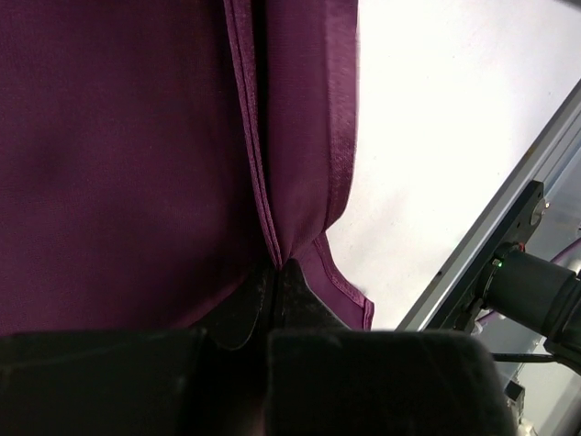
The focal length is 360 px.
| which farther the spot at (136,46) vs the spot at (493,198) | the spot at (493,198) |
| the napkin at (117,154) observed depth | 10 cm |
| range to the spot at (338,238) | 18 cm |
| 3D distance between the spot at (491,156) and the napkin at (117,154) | 26 cm |
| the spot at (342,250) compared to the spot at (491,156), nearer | the spot at (342,250) |
